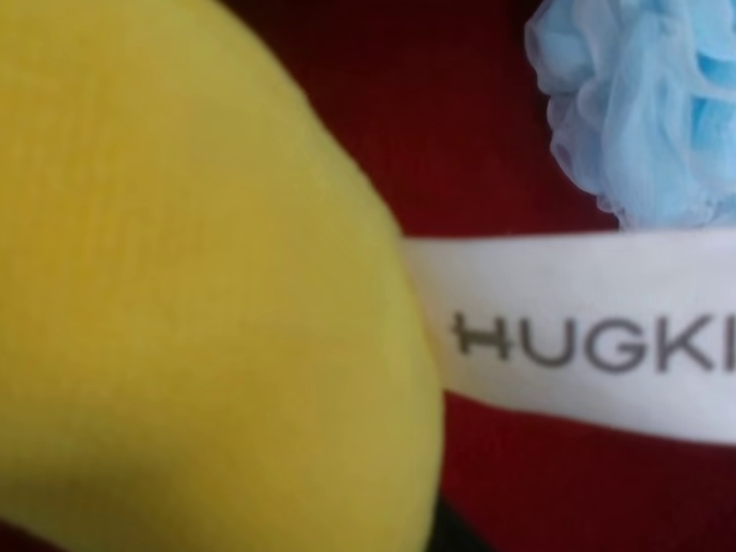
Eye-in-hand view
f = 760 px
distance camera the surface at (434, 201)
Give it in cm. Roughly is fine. Around 32cm.
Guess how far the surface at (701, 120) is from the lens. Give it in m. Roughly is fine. Around 0.25m.
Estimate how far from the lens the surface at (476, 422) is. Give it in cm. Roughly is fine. Around 32cm.
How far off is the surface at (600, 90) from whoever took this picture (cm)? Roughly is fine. Around 28cm.
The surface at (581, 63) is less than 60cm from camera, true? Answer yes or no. Yes.
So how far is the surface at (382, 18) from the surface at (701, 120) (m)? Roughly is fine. Around 0.13m.
